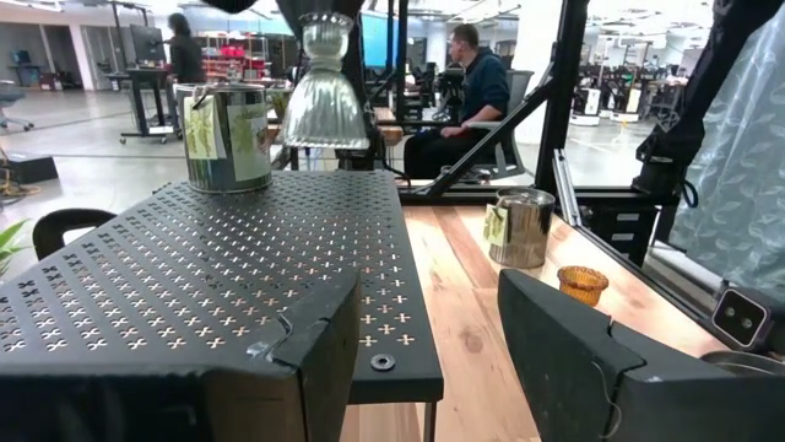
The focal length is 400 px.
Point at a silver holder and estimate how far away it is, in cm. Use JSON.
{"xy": [227, 133], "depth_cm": 34.8}
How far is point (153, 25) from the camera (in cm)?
382.5
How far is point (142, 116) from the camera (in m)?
4.05
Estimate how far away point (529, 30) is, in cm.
325.0
